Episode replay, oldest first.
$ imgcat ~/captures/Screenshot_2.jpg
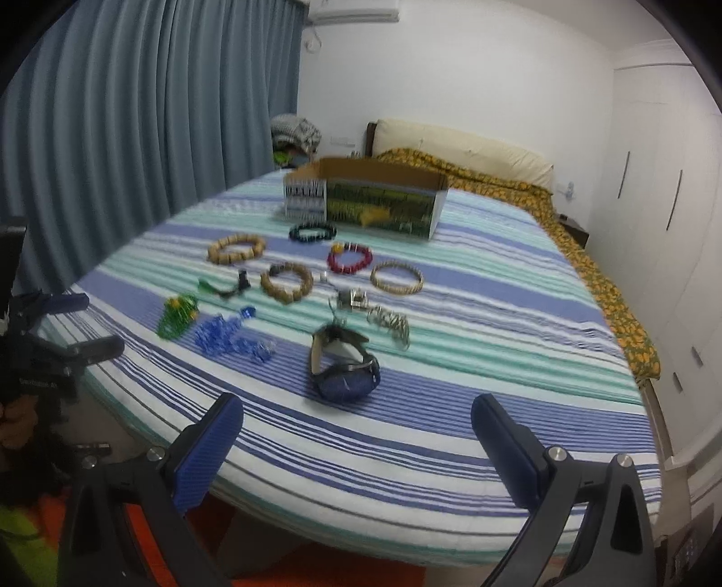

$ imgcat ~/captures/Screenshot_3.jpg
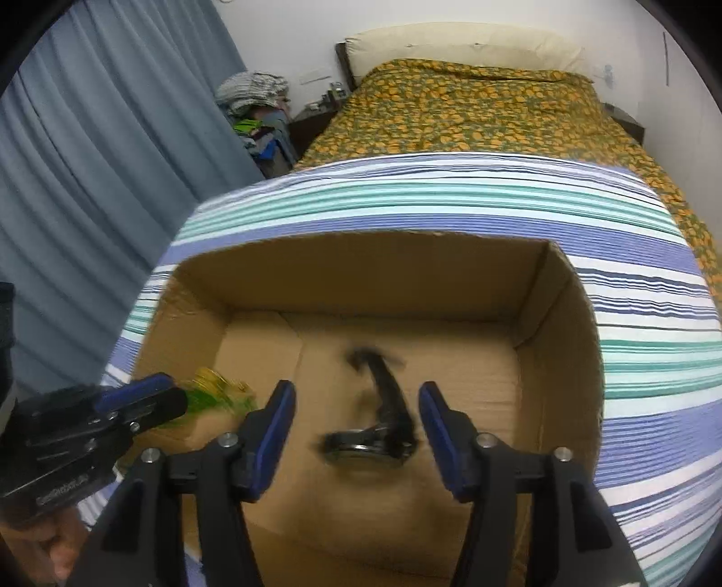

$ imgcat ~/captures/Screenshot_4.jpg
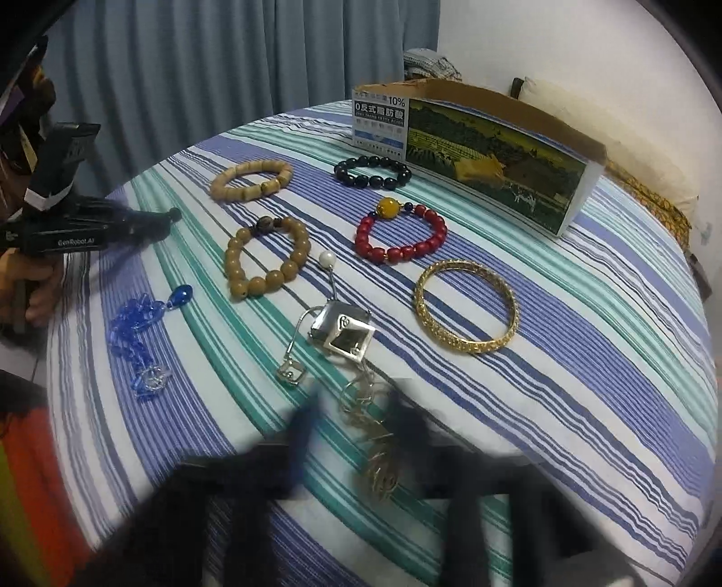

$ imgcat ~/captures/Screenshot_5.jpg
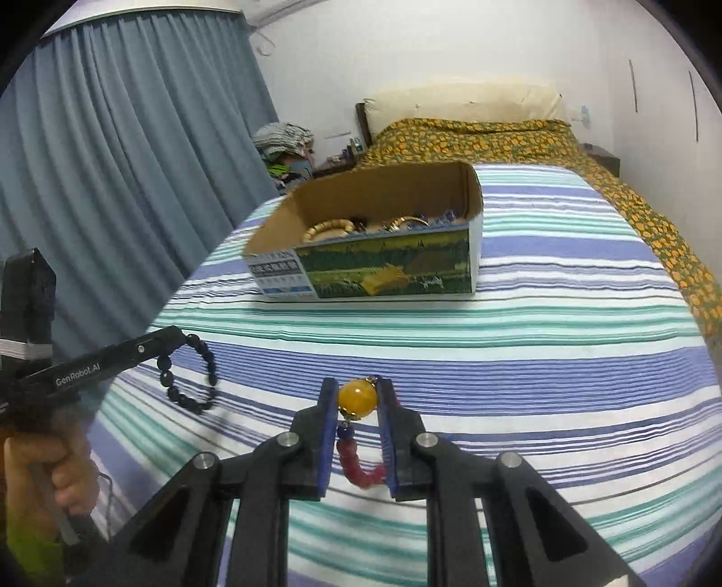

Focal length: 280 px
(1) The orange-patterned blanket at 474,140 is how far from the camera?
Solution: 60.4 inches
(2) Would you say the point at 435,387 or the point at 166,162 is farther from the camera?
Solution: the point at 166,162
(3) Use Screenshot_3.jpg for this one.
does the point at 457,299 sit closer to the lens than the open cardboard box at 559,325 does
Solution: no
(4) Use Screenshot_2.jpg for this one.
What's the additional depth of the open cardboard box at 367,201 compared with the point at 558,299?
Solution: 4.0 inches
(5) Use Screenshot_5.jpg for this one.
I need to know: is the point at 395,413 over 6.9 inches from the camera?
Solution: no
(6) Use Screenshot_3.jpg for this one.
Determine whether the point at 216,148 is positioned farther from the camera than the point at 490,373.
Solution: yes
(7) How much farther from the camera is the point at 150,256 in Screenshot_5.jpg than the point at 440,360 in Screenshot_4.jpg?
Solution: 39.2 inches
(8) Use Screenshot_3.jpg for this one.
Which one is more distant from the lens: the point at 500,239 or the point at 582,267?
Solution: the point at 582,267
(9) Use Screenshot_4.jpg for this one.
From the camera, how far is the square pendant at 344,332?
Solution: 5.4 inches
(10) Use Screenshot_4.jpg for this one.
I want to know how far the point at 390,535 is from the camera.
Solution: 3.3 inches
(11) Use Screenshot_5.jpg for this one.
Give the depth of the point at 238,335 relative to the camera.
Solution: 13.3 inches
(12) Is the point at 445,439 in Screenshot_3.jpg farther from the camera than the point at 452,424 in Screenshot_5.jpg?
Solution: no
